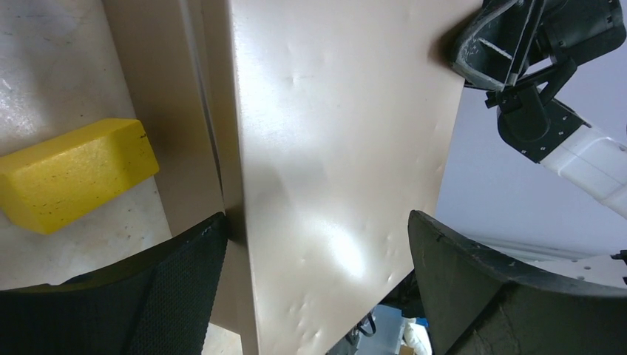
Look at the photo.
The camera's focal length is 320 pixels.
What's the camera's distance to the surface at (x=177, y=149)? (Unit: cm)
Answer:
around 15.4 centimetres
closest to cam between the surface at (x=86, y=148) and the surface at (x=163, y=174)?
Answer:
the surface at (x=86, y=148)
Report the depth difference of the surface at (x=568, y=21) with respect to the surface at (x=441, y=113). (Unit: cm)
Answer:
around 4.5 centimetres
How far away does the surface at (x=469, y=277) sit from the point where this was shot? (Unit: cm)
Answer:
around 8.8 centimetres
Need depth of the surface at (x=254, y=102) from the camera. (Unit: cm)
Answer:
around 11.7 centimetres
